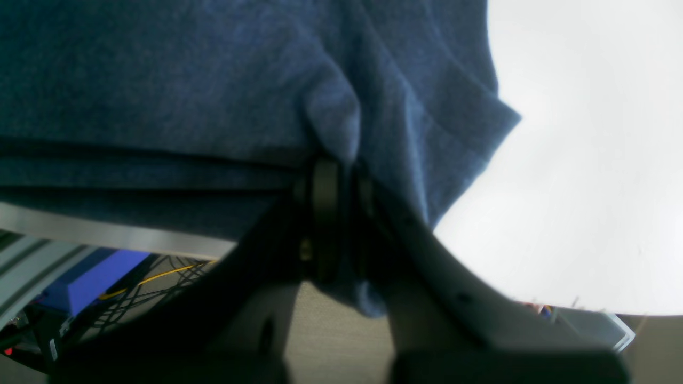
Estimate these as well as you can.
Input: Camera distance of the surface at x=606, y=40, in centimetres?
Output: Its depth is about 14.5 centimetres.
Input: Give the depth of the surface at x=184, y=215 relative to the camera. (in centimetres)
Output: The camera is 11.9 centimetres from the surface at x=184, y=215.
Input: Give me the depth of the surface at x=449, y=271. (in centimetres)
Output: About 6.4 centimetres.
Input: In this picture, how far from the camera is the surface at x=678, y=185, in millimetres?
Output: Depth: 175 millimetres.
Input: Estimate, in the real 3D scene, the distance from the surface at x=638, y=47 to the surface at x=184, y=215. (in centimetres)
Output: It's about 23.4 centimetres.
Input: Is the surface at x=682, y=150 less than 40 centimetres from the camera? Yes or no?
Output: Yes.
